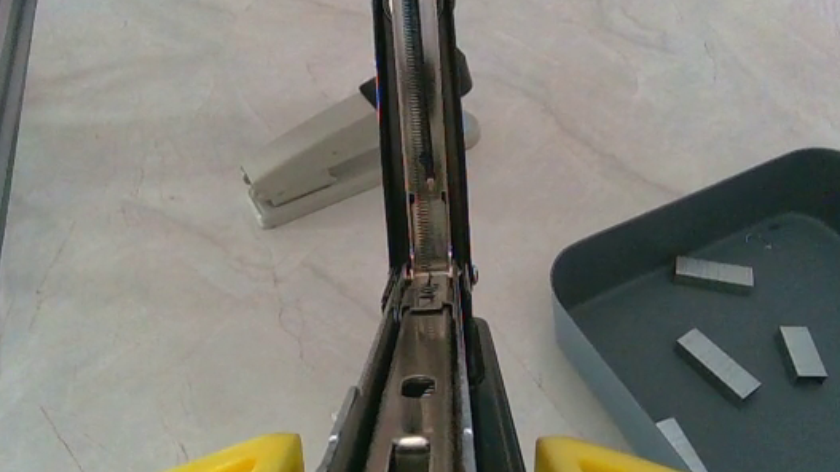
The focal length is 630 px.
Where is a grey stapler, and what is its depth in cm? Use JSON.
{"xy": [321, 166], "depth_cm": 36.1}
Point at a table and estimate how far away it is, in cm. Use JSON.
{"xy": [144, 324], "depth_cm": 32.5}
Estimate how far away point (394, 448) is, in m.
0.078
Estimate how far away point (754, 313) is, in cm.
30.2
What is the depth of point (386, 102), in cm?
17.2
